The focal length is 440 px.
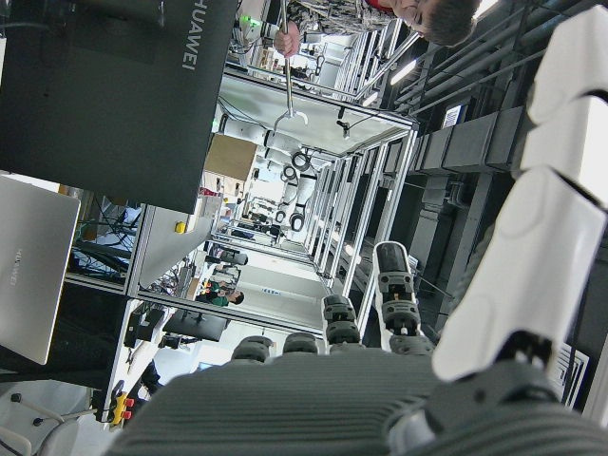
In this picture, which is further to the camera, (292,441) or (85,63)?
(85,63)

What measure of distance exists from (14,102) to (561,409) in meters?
0.790

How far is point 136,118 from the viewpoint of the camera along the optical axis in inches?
25.95

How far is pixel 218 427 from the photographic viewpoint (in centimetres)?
7.9

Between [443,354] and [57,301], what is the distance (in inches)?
33.46

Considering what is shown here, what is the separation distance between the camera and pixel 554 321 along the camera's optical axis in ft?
0.248

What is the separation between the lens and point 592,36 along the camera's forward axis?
8.8cm

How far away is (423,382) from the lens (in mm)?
87

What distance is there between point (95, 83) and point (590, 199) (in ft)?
2.320

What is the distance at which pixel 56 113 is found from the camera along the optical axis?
2.160ft

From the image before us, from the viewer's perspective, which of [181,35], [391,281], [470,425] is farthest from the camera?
[181,35]

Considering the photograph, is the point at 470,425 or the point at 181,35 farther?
the point at 181,35

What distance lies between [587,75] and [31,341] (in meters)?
0.942

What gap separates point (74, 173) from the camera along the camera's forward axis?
677 millimetres

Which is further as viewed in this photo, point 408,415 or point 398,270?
point 398,270

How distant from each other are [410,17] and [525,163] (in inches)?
49.38

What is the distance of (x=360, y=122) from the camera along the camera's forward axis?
240.2 cm

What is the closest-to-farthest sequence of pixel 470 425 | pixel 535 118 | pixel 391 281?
pixel 470 425 → pixel 535 118 → pixel 391 281

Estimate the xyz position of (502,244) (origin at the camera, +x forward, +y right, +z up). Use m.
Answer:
(0.084, 0.037, -0.003)

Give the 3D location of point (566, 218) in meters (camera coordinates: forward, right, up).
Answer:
(0.078, 0.046, 0.002)

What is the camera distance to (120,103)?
25.77 inches

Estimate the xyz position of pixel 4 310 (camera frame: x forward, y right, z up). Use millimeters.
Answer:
(832, -571, -150)
